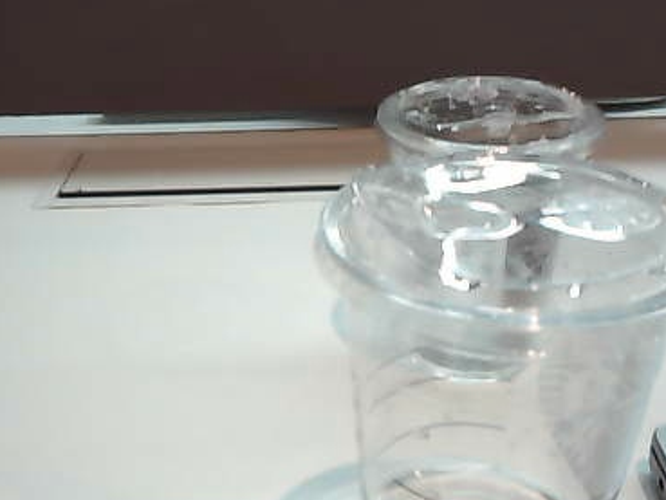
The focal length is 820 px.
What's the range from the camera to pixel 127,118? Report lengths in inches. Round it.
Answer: It's about 27 inches away.
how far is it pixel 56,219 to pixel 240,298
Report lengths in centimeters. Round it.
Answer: Estimated: 18 centimeters.
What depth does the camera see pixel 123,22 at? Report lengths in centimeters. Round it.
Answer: Estimated at 65 centimeters.
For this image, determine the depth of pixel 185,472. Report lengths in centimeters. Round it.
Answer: 34 centimeters from the camera.
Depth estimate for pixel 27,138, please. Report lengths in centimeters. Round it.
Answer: Its depth is about 71 centimeters.
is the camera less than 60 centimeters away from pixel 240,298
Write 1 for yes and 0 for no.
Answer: 1
